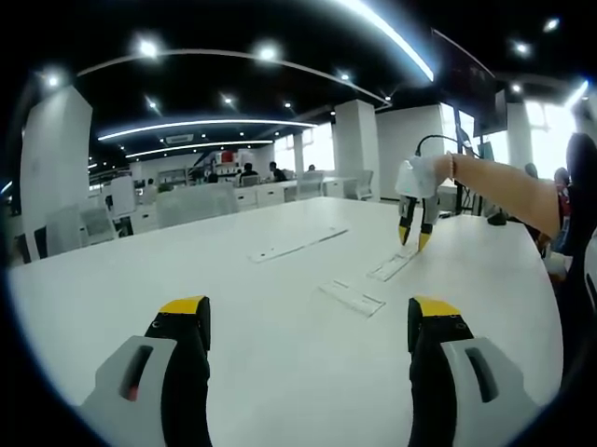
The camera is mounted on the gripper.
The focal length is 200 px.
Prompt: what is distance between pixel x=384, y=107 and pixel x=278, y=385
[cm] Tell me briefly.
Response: roughly 503.3 centimetres

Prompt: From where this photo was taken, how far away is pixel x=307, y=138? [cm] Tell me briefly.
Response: I'd estimate 536.8 centimetres.

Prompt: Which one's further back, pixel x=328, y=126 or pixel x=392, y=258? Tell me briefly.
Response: Pixel x=328, y=126, it's more distant.

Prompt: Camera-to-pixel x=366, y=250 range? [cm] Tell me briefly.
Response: It's roughly 47.2 centimetres from the lens.

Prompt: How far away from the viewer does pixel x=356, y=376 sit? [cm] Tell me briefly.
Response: Maybe 14.8 centimetres.

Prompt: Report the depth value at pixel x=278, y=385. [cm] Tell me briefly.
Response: That's 14.8 centimetres.

